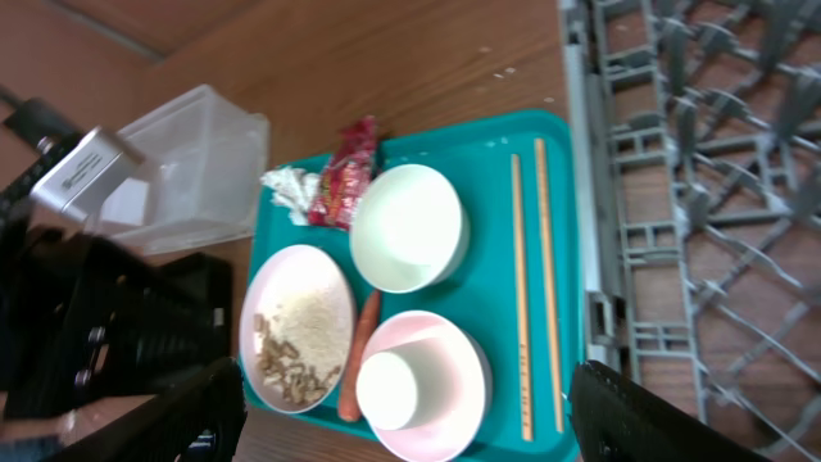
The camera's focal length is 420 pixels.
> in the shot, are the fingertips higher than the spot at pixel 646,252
no
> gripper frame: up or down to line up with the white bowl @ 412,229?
down
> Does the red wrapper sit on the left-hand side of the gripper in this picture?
yes
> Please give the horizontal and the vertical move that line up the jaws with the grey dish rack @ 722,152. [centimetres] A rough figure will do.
right: 22 centimeters; up: 0 centimeters
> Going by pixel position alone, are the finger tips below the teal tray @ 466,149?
yes
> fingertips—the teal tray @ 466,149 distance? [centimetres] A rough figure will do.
35 centimeters
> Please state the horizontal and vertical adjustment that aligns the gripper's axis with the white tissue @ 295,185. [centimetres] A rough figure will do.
left: 13 centimeters; down: 9 centimeters
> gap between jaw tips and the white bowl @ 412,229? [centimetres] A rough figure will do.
32 centimeters
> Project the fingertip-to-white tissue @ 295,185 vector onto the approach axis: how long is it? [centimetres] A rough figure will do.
40 centimeters
